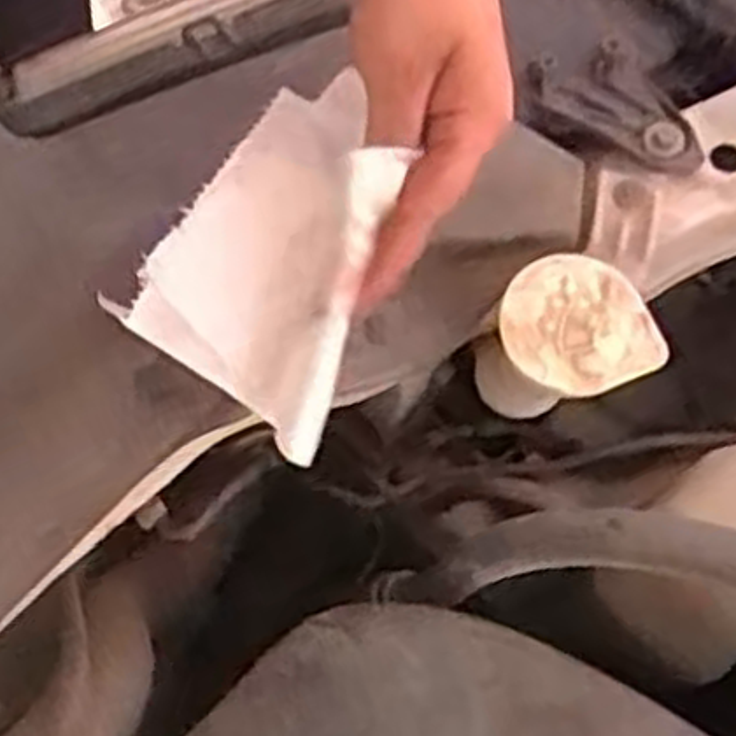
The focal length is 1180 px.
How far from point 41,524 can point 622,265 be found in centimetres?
27.4

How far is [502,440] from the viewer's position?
79.5 cm

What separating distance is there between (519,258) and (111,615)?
0.801 ft

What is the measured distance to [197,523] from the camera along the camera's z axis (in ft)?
1.914

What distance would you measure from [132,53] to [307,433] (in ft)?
0.760

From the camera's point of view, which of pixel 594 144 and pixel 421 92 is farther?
pixel 594 144

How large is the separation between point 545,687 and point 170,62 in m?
0.337

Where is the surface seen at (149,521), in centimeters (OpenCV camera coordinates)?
(-11.2, 7.9, 59.6)

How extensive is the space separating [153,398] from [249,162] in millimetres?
104

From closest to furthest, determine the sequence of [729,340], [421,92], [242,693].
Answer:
[421,92]
[242,693]
[729,340]

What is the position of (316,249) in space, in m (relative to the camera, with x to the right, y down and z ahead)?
(-0.022, -0.047, 0.488)

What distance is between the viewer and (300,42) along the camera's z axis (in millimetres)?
567

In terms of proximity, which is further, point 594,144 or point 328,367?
point 594,144

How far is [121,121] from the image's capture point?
566mm

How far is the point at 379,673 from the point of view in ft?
1.670

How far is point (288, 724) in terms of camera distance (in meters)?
0.505

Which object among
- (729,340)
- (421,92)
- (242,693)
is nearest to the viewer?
(421,92)

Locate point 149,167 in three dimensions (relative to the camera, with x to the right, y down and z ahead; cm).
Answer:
(-10.2, -9.3, 55.5)

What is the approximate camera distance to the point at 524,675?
1.638 feet

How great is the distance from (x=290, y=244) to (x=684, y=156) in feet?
0.609

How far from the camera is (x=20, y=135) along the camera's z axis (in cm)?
56.4

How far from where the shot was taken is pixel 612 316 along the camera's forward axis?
0.527 meters
